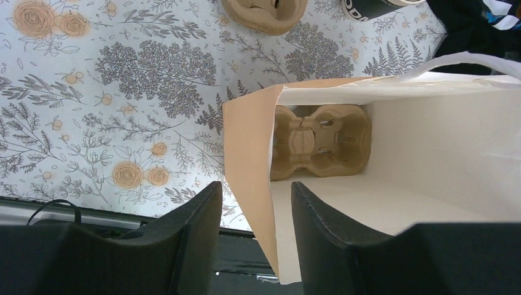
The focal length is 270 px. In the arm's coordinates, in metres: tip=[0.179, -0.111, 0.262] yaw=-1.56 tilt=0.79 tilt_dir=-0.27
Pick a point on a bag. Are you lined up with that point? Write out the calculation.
Bag: pixel (440, 175)
Going straight down, the gripper lands at: (213, 143)
Error right in the picture ≈ 0.231 m
Error up in the picture ≈ -0.025 m
Picture right, in the arm's axes = (cos(yaw), sin(yaw)) = (cos(-1.56), sin(-1.56)) = (0.011, -1.000)
Picture up, in the arm's axes = (-sin(yaw), cos(yaw)) = (1.000, 0.011)
Move = error right × picture right + error up × picture up = 0.231 × (0.011, -1.000) + (-0.025) × (1.000, 0.011) = (-0.022, -0.231) m
Target = tip + move = (0.179, -0.111) + (-0.022, -0.231) = (0.157, -0.342) m
Distance to move = √((-0.022)² + (-0.231)²) = 0.232 m
Lined up (within 0.02 m)? 0.232 ≥ 0.02, so no
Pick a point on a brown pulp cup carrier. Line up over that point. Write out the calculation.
Brown pulp cup carrier: pixel (268, 15)
Going straight down, the gripper lands at: (213, 143)
Error right in the picture ≈ 0.065 m
Error up in the picture ≈ 0.163 m
Picture right, in the arm's axes = (cos(yaw), sin(yaw)) = (cos(-1.56), sin(-1.56)) = (0.011, -1.000)
Picture up, in the arm's axes = (-sin(yaw), cos(yaw)) = (1.000, 0.011)
Move = error right × picture right + error up × picture up = 0.065 × (0.011, -1.000) + 0.163 × (1.000, 0.011) = (0.164, -0.063) m
Target = tip + move = (0.179, -0.111) + (0.164, -0.063) = (0.343, -0.174) m
Distance to move = √(0.164² + (-0.063)²) = 0.176 m
Lined up before the move (within 0.02 m)? 0.176 ≥ 0.02, so no
